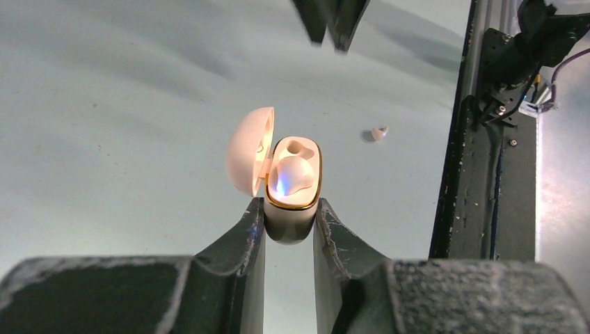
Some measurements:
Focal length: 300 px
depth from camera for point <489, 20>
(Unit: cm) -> About 56.2 cm.
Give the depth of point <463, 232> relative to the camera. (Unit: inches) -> 15.2 in from the camera.
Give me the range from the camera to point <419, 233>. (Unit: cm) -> 37.8 cm.
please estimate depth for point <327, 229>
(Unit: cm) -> Around 10.2 cm.
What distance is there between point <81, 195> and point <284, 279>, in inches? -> Just about 9.5 in.
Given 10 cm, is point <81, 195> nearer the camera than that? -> No.
